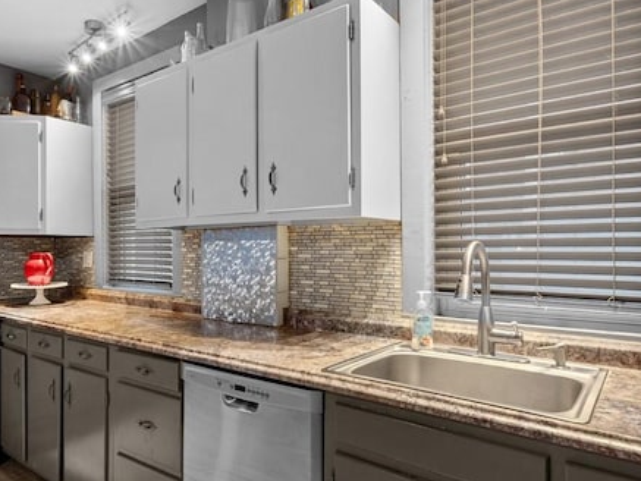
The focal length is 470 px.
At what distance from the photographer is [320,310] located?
2304 millimetres

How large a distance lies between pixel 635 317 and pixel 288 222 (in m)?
1.31

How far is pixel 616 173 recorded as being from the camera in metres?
1.72

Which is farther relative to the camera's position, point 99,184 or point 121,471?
point 99,184

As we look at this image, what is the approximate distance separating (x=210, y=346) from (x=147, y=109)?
138cm

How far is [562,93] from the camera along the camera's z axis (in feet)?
5.95

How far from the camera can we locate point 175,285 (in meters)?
2.94

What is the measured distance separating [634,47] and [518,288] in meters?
0.90

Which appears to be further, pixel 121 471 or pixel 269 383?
pixel 121 471

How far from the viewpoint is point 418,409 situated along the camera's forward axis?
127 centimetres

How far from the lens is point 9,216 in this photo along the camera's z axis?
3.13 m

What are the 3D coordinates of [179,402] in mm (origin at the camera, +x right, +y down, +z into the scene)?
(-560, 642, 1816)

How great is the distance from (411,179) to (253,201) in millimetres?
688

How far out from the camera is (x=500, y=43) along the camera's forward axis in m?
1.93

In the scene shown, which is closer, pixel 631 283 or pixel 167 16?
pixel 631 283

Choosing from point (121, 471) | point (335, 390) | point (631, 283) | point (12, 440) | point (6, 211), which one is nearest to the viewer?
point (335, 390)

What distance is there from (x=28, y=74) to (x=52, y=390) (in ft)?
8.92

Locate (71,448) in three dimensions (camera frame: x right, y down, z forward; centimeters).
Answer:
(-126, 105, 227)

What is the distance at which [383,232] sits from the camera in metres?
2.15

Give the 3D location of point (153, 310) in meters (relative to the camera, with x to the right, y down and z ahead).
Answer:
(-1.09, 0.45, 2.97)

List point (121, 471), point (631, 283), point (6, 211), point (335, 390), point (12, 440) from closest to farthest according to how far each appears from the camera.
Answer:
1. point (335, 390)
2. point (631, 283)
3. point (121, 471)
4. point (12, 440)
5. point (6, 211)

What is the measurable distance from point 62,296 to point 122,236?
77cm

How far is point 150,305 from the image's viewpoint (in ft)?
9.93
